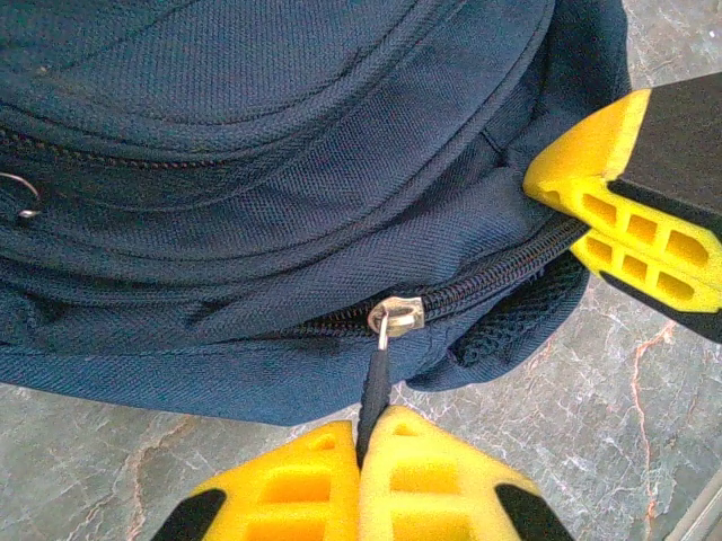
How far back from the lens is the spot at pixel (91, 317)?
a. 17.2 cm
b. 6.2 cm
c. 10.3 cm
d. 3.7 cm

c.

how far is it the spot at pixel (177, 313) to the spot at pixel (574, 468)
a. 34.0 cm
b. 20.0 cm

b.

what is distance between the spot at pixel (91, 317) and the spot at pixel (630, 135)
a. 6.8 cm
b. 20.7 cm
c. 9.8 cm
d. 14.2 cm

d.

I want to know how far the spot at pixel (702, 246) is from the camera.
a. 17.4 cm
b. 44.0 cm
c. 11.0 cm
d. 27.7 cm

c.

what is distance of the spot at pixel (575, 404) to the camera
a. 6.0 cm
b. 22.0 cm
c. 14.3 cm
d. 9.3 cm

b.

